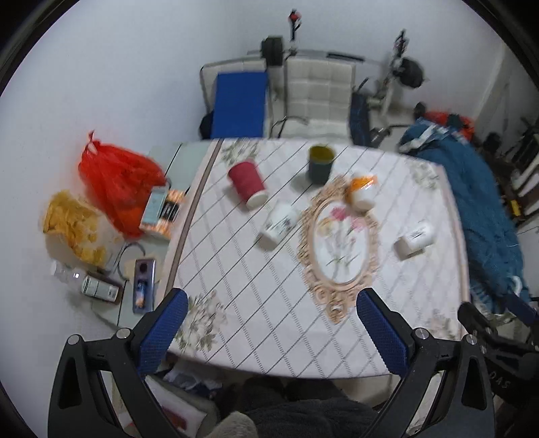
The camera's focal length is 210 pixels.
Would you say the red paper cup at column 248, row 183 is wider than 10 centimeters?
no
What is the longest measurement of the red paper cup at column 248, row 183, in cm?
approximately 13.0 centimeters
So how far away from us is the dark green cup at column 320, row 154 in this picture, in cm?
approximately 51.8 centimeters
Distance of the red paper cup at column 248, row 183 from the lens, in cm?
approximately 52.0 centimeters
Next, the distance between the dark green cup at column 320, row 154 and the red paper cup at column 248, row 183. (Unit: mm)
approximately 209 millimeters
